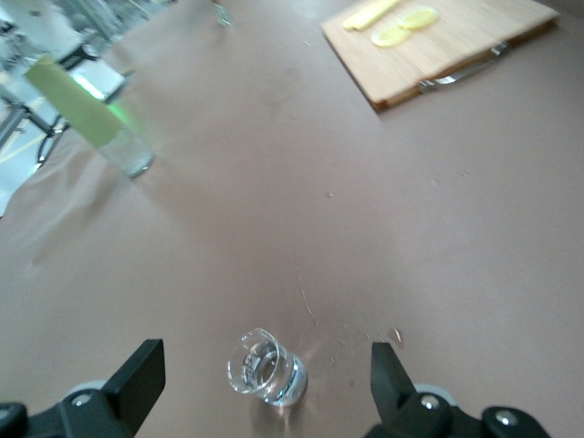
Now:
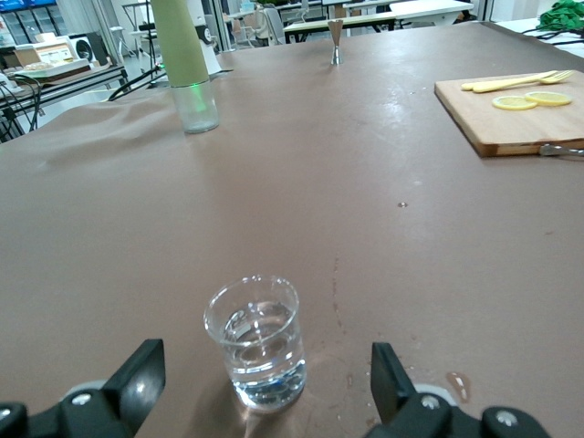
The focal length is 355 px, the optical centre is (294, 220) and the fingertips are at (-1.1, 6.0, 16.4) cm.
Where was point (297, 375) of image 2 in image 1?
[301, 373]
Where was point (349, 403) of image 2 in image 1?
[337, 377]
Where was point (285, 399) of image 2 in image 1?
[299, 391]
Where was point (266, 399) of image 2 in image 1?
[289, 397]
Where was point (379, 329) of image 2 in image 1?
[341, 317]
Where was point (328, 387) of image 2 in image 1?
[322, 371]
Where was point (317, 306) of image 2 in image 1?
[295, 314]
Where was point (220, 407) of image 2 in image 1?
[264, 412]
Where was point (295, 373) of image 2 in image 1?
[299, 373]
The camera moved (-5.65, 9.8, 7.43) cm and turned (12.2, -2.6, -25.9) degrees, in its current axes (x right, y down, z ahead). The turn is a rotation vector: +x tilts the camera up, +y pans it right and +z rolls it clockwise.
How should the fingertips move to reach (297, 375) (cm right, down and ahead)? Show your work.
Same point in image 1: (301, 373)
Lens distortion: small
Corrected for the turn = (301, 373) rotated by (-12.2, 2.6, 25.9) degrees = (224, 459)
Parallax in y = 459 − 375 = 84 px
Pixels from centre = 459 − 220 = 239 px
Depth = (focal length × move down − pixels from centre × move ahead) ÷ parallax = (355 × 9.8 − 239 × 7.43) ÷ 84 = (3479 − 1775.77) ÷ 84 = 1703.23 ÷ 84 = 20.3 cm
Right of the camera = (x − centre x) × depth ÷ focal length = (297 − 294) × 20.3 ÷ 355 = 0.2 cm
Down from the camera = (y − centre y) × depth ÷ focal length = (375 − 220) × 20.3 ÷ 355 = 8.9 cm
Offset = (right, down, depth) − fingertips = (0.2, 8.9, 20.3) − (-1.1, 6.0, 16.4) = (1.3, 2.9, 3.9) cm
Would closing now pinch that exact spot? no
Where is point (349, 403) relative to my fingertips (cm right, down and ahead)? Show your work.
Same point in image 1: (337, 377)
Lens distortion: small
Corrected for the turn = (337, 377) rotated by (-12.2, 2.6, 25.9) degrees = (258, 484)
Parallax in x = 258 − 349 = -91 px
Pixels from centre = 258 − 294 = -36 px
Depth = (focal length × move right − pixels from centre × move ahead) ÷ parallax = (355 × (-5.65) − (-36) × 7.43) ÷ (-91) = (-2005.75 − (-267.48)) ÷ (-91) = -1738.27 ÷ (-91) = 19.1 cm
Right of the camera ≈ 3.0 cm
Down from the camera ≈ 10.0 cm
Offset = (right, down, depth) − fingertips = (3.0, 10.0, 19.1) − (-1.1, 6.0, 16.4) = (4.1, 4.0, 2.7) cm
Would closing now pinch that exact spot? no
